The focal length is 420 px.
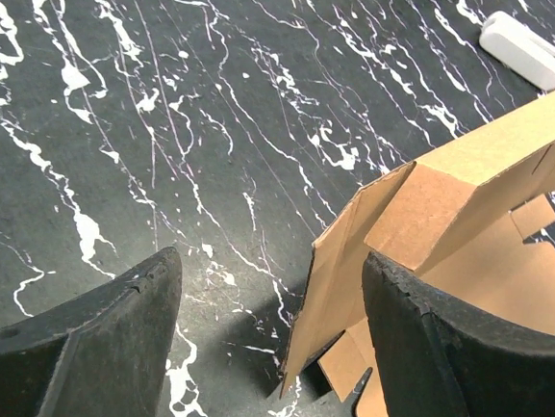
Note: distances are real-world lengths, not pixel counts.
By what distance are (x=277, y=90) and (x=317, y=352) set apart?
199mm

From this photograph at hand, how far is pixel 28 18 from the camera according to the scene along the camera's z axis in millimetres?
277

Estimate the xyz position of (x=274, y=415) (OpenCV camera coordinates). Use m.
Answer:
(-0.002, 0.114, 0.227)

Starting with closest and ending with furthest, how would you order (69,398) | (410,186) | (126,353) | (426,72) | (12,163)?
(69,398) < (126,353) < (410,186) < (12,163) < (426,72)

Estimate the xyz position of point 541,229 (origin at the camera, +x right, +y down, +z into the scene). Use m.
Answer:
(0.238, 0.019, 0.372)

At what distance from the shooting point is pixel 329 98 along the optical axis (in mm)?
345

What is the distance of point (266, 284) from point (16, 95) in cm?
19.1

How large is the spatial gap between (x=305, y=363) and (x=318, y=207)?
0.107m

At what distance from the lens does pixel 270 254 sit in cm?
26.7

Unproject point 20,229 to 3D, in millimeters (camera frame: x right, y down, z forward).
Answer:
(-138, 11, 221)

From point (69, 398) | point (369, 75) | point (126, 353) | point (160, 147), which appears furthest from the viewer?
point (369, 75)

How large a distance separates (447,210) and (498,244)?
0.705 ft

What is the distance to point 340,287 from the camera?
0.656ft

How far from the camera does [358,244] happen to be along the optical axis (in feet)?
0.595

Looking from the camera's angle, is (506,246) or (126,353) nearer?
(126,353)

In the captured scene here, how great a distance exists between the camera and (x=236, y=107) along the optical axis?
307 mm

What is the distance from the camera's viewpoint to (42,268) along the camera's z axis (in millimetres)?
217

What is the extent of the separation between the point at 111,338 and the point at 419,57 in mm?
415

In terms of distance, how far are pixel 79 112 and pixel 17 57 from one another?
0.054m

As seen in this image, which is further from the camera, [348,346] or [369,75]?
[369,75]

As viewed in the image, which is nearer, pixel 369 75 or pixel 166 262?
pixel 166 262

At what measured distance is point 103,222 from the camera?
0.238m

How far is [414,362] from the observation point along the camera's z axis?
0.310ft
